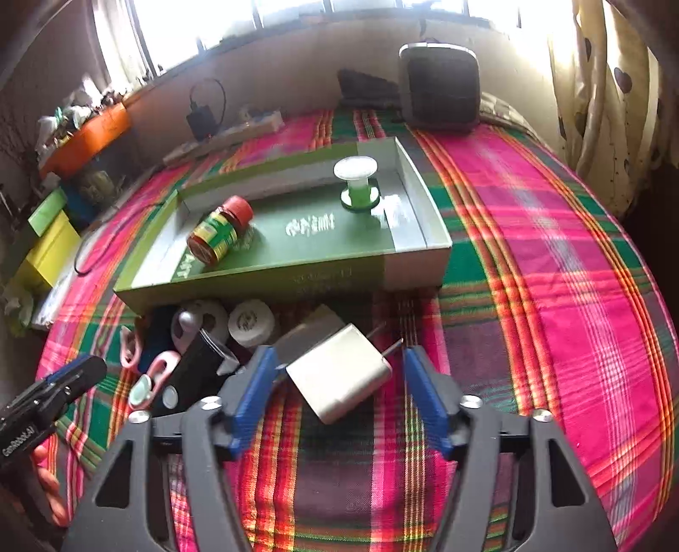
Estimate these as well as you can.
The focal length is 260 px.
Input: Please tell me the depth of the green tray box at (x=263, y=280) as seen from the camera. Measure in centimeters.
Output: Roughly 14.3 centimeters.
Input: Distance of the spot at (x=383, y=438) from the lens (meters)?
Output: Depth: 0.107 meters.
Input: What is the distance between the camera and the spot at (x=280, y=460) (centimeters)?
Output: Roughly 10.7 centimeters from the viewpoint.
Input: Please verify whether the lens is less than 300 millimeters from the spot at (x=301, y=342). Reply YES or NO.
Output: YES
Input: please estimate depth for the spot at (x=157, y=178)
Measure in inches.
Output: Its depth is about 16.2 inches.
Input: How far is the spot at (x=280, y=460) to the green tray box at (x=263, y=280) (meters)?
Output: Roughly 0.098 meters in a straight line.
